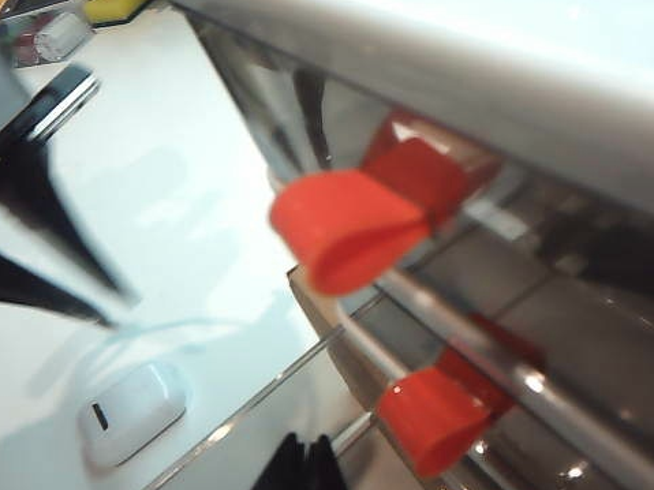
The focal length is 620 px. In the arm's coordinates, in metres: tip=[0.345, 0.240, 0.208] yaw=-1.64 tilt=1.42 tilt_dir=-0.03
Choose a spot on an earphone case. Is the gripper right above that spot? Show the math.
Earphone case: at (131, 412)
Where the gripper would land: below the picture
Offset right in the picture: about -0.182 m
Offset up in the picture: about 0.152 m
Picture right, in the arm's axes = (cos(yaw), sin(yaw)) = (cos(-1.64), sin(-1.64)) = (-0.069, -0.998)
Picture up, in the arm's axes = (-sin(yaw), cos(yaw)) = (0.998, -0.069)
Move = offset right * picture right + offset up * picture up = -0.182 * (-0.069, -0.998) + 0.152 * (0.998, -0.069) = (0.164, 0.171) m
New position = tip + move = (0.345, 0.240) + (0.164, 0.171) = (0.509, 0.411) m
Distance to move = sqrt(0.164^2 + 0.171^2) = 0.237 m
Lined up (within 0.02 m)? 0.237 >= 0.02, so no
